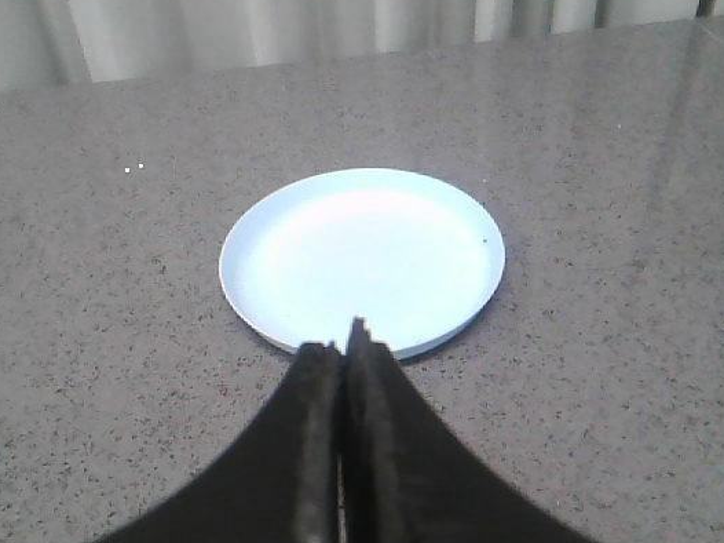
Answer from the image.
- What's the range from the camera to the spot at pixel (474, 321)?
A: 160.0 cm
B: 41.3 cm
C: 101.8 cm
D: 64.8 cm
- B
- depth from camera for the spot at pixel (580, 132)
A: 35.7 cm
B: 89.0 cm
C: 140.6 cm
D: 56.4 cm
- D
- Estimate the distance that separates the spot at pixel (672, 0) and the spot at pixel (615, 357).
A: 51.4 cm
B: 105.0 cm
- A
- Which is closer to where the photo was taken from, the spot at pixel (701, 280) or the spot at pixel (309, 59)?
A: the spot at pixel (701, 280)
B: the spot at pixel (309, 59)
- A
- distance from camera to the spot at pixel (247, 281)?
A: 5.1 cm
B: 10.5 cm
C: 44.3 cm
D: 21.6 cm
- C
